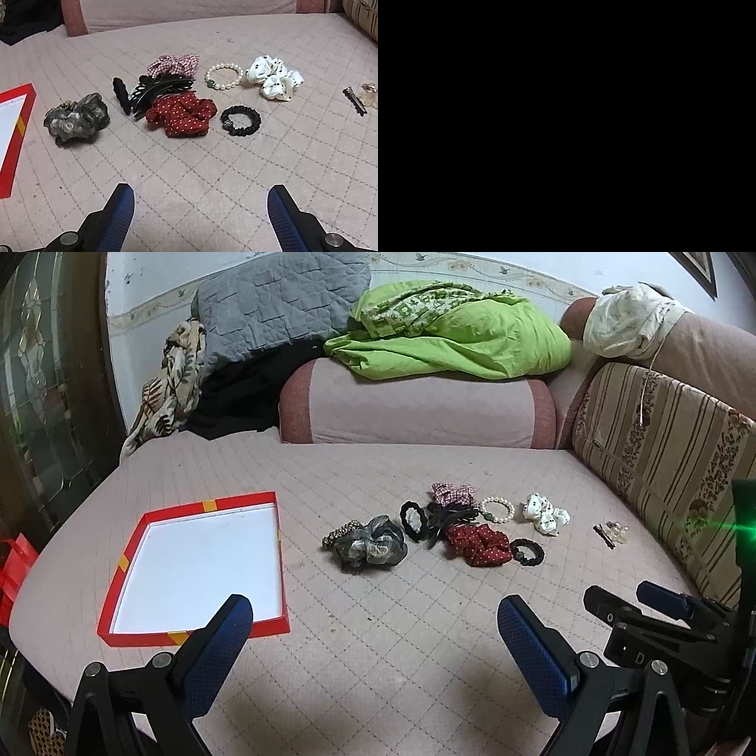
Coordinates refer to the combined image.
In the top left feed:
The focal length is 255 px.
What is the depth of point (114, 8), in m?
0.651
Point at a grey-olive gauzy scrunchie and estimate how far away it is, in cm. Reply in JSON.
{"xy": [76, 117], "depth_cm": 30.6}
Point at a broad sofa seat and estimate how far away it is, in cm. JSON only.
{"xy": [205, 167], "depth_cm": 30.4}
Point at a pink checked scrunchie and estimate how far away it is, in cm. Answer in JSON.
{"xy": [173, 66], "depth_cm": 39.2}
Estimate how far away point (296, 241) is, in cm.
7.7
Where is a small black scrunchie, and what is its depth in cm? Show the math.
Pixel: (241, 121)
Opposite edges: (221, 120), (261, 120)
Span in pixels = 261 − 221 = 40 px
Physical span ≈ 5.6 cm
Depth = focal length × physical span ÷ span in pixels = 255 × 5.6 ÷ 40 = 35.7 cm
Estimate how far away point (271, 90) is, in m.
0.361
